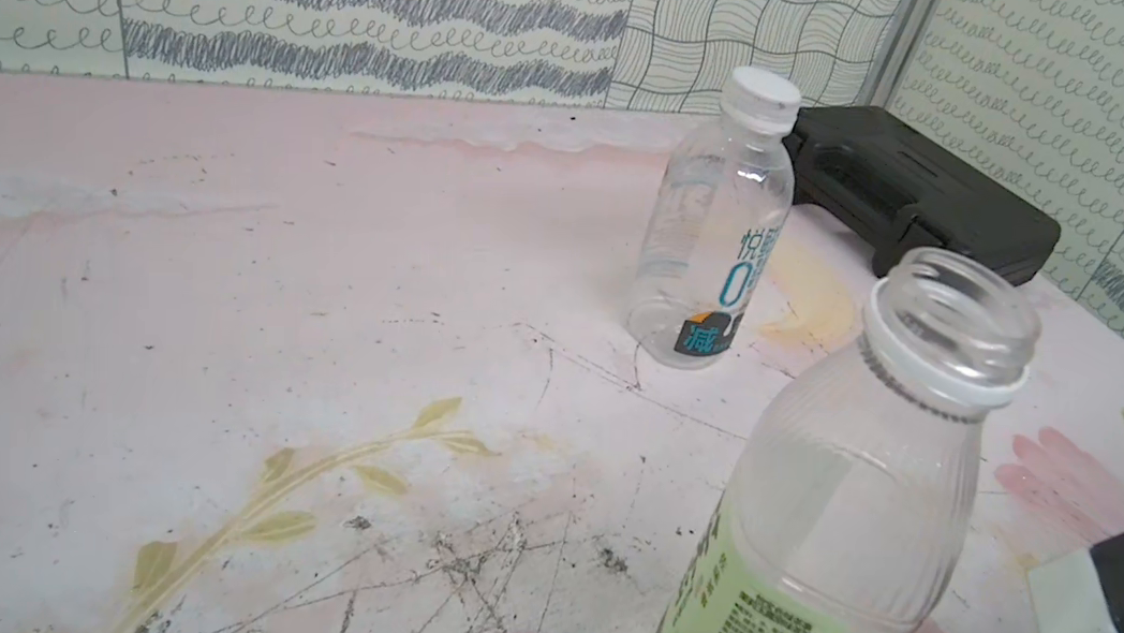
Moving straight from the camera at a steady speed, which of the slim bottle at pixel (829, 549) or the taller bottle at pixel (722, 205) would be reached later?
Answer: The taller bottle.
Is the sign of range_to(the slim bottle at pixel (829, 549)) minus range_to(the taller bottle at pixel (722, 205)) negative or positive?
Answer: Negative.
